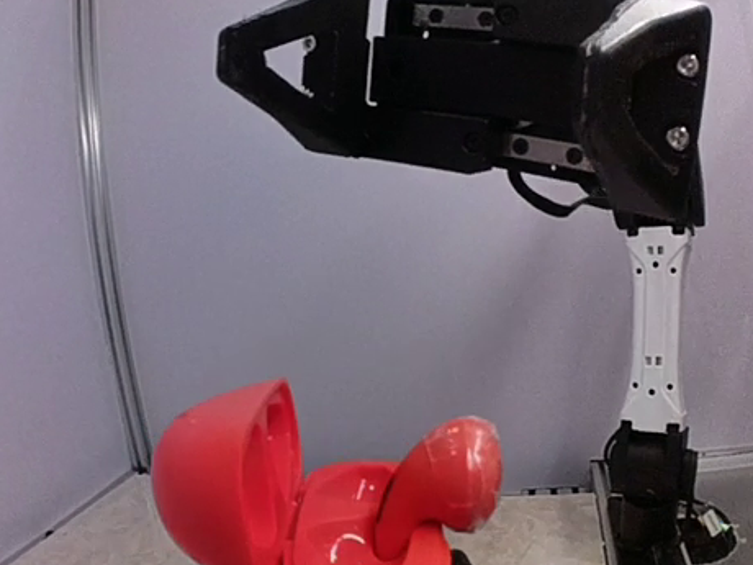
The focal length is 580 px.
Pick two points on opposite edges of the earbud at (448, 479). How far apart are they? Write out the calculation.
Actual span ≈ 1.7 cm
Endpoints: (382, 503), (501, 461)
Span in pixels = √((501 - 382)² + (503 - 461)²) = 126 px
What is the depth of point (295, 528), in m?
0.077
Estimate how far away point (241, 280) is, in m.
0.843
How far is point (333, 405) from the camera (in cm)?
83.8
